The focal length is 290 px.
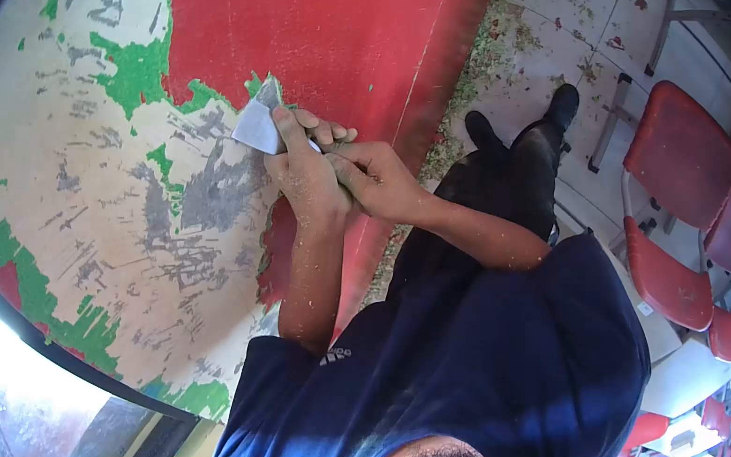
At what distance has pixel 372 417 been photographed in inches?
7.88

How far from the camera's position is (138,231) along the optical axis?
6.80 inches

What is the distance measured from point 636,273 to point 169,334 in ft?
2.858

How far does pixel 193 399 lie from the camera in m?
0.357

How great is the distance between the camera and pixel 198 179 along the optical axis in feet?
0.711

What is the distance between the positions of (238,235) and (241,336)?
23.8 cm

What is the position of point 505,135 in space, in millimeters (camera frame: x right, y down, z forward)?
(612, -421, 1123)

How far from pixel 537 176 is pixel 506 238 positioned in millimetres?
395

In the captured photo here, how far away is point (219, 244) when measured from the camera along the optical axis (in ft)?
0.944

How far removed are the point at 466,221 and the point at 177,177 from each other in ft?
0.954

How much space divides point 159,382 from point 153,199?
0.247m

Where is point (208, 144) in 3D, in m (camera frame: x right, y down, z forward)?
(-0.130, -0.073, 0.208)

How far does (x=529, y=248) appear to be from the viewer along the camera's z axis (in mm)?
324

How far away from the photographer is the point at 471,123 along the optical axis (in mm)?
1167

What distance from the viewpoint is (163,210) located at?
19.1 centimetres

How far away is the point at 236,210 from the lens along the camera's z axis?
29.2cm

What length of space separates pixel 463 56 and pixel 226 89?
3.853ft

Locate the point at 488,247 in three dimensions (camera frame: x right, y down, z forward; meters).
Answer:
(0.148, 0.020, 0.324)
